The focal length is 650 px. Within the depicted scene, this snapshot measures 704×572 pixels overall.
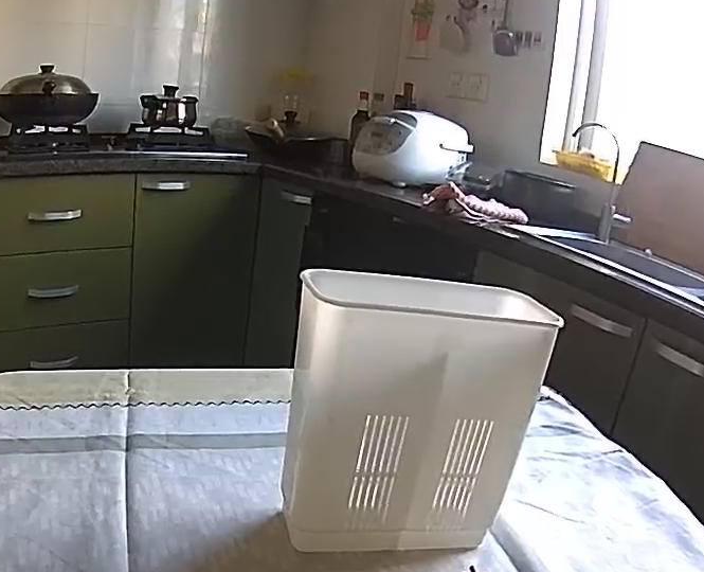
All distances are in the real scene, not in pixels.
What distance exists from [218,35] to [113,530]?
2294 mm

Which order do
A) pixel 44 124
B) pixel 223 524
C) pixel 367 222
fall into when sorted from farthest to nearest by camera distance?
pixel 44 124, pixel 367 222, pixel 223 524

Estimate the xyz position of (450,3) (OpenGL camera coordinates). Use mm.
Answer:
(357, 963, -2053)

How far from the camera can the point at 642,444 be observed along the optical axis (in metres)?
1.01

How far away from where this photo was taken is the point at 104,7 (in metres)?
2.04

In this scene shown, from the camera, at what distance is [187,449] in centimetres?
45.8

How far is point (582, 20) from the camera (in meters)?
1.78

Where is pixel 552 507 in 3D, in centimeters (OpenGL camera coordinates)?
(15.7, -16.0, -46.2)

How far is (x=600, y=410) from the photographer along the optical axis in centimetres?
108.1

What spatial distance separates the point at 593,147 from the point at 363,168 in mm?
674

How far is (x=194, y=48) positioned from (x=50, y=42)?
21.04 inches

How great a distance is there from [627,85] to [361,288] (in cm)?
166.6

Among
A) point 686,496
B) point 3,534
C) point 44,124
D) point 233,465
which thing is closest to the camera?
point 3,534

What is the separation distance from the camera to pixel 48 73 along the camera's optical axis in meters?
1.72

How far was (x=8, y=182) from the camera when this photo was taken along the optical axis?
5.041 ft

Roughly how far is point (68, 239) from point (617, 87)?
1612 mm

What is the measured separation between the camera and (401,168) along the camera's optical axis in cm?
174.2

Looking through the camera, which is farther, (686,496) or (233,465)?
(686,496)

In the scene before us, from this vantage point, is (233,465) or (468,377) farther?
(233,465)

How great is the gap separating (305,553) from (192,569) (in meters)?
0.07

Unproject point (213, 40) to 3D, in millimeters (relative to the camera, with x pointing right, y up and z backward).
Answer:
(-479, 947, -2319)

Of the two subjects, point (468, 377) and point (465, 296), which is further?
point (465, 296)

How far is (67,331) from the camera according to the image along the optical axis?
175.4 cm
